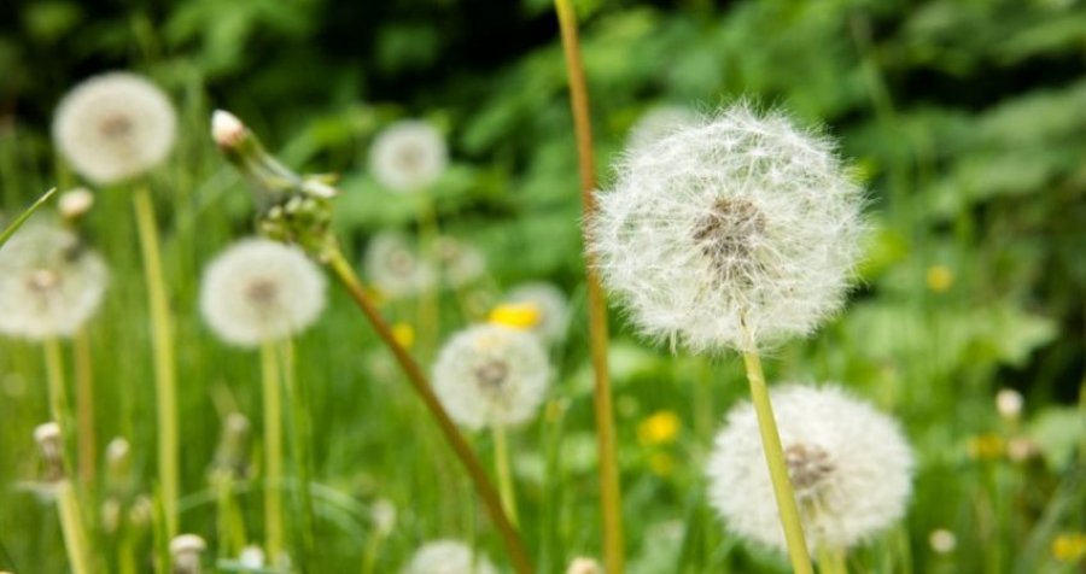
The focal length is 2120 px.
- Along the viewing direction, how far away is the fluffy white seed pod at (729, 233)? Answer in centimetres.
- 38.7 cm.
- Depth estimate for the dandelion stem at (162, 358), please. Answer in centimetres.
- 62.8 cm.
- Looking at this photo, is the spot at pixel (144, 132) or the spot at pixel (736, 181) farther from where the picture was taken?
- The spot at pixel (144, 132).
- What distance separates the dandelion stem at (162, 358) from the spot at pixel (736, 181)? Answer in centimetres.
- 27.9 cm.
- Find the distance between the spot at pixel (805, 277) and the camera. Answer in centimetres.
- 38.8 cm.
- Please estimate how far the spot at pixel (144, 132) lies from the fluffy white seed pod at (729, 233). Answer in centimetres.
- 35.4 cm.
- I want to know how far the spot at pixel (924, 490) is from the camera. Answer in centimetres.
- 66.4 cm.
